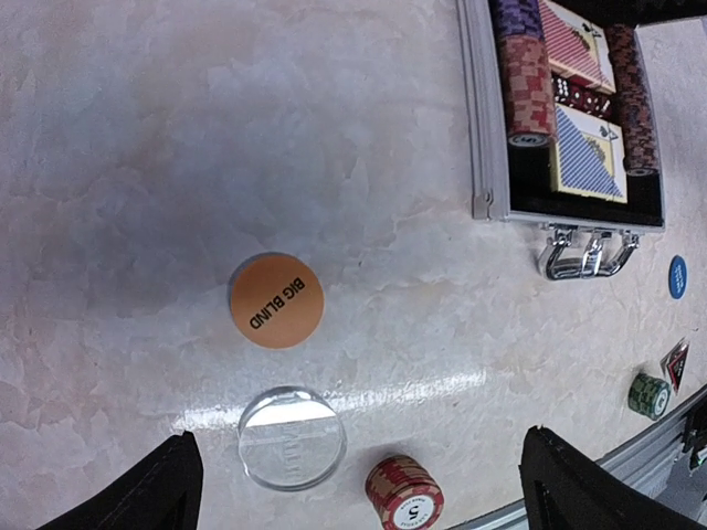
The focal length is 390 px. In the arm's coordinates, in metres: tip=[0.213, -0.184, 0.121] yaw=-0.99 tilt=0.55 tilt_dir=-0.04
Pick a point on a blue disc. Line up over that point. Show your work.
Blue disc: at (678, 267)
Going straight down, the gripper lands at: (284, 359)
Error right in the image ~ 0.423 m
Error up in the image ~ 0.037 m
Image right, in the arm's axes = (cos(yaw), sin(yaw)) = (cos(-0.99), sin(-0.99)) = (0.549, -0.836)
Image up, in the arm's axes = (-sin(yaw), cos(yaw)) = (0.836, 0.549)
Move = error right * image right + error up * image up = 0.423 * (0.549, -0.836) + 0.037 * (0.836, 0.549) = (0.263, -0.333) m
New position = tip + move = (0.213, -0.184) + (0.263, -0.333) = (0.476, -0.517) m
Distance to move = sqrt(0.263**2 + (-0.333)**2) = 0.424 m
Lined up already (within 0.02 m)? 0.424 >= 0.02, so no
